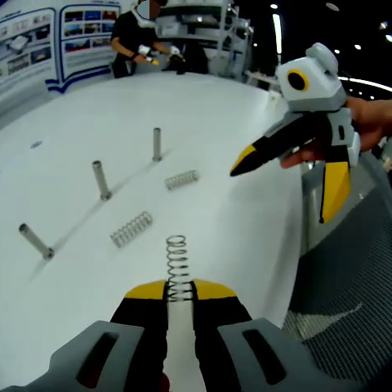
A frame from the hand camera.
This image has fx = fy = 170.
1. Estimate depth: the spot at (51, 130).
around 34.9 cm
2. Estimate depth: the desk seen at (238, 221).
around 22.5 cm
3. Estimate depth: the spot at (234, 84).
around 117.8 cm
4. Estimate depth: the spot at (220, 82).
around 114.1 cm
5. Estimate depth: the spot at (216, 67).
around 185.1 cm
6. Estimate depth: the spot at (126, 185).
around 23.9 cm
